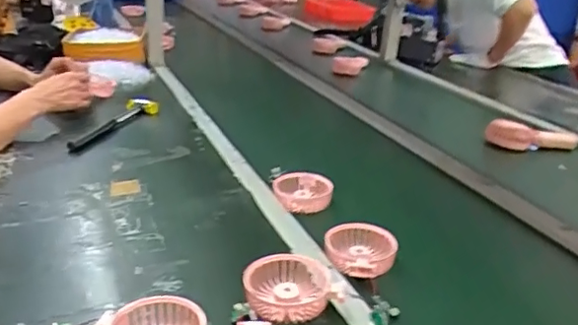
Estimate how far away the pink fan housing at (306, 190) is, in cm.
89.1
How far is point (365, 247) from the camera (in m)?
0.712
